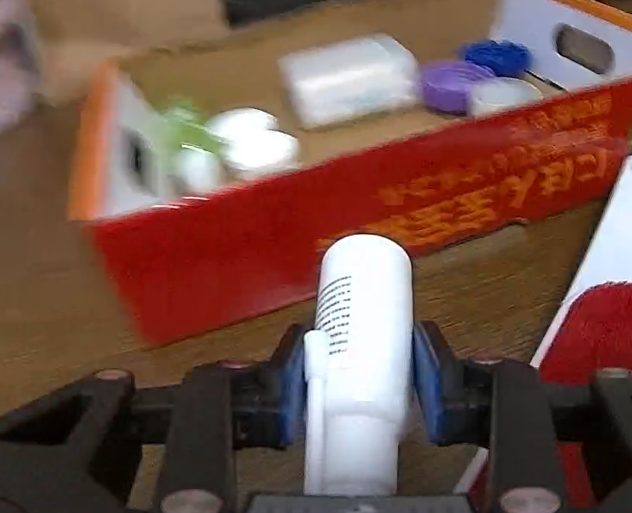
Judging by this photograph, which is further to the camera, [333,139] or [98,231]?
[333,139]

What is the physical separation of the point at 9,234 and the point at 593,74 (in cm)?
41.3

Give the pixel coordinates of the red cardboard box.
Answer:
[367,220]

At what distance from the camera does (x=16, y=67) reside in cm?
52.2

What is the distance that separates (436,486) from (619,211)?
0.477 feet

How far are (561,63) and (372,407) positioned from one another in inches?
13.65

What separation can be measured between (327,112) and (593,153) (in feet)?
0.58

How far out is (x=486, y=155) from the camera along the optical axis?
0.24m

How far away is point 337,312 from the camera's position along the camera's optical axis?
5.65 inches

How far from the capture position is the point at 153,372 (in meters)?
0.24

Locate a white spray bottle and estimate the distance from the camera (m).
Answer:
[363,336], 0.137 m

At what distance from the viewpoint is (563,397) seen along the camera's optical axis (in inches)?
3.68

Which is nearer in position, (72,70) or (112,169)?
(112,169)

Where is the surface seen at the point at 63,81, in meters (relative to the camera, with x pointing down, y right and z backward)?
(-0.174, -0.267, -0.543)

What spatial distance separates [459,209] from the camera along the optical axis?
0.837 feet

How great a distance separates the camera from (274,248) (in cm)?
23.9

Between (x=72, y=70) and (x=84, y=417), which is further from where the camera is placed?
(x=72, y=70)

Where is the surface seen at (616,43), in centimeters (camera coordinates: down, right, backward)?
(-13.4, 19.3, -31.9)

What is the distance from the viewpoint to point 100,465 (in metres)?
0.08
